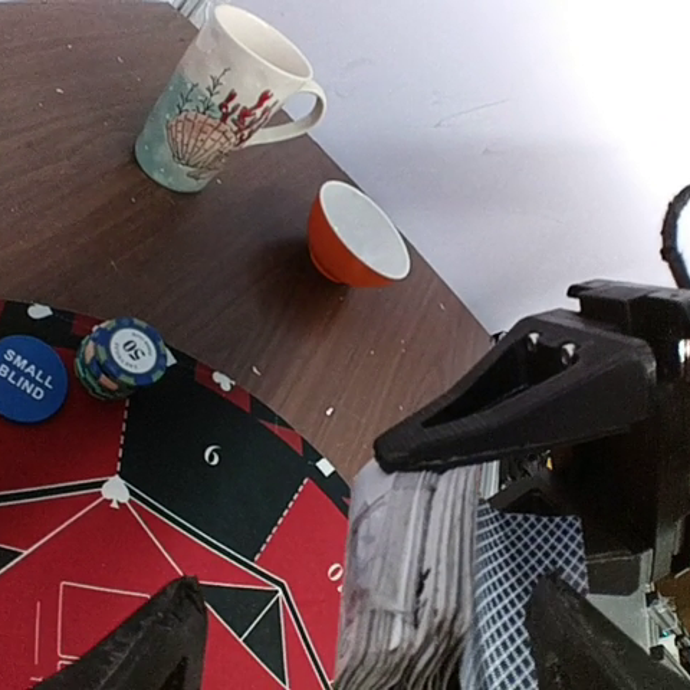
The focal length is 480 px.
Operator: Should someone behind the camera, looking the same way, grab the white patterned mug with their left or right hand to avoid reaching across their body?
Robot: left
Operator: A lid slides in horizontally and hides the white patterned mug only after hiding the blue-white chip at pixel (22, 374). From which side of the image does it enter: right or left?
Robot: left
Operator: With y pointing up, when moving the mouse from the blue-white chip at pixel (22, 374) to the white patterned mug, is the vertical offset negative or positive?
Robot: positive
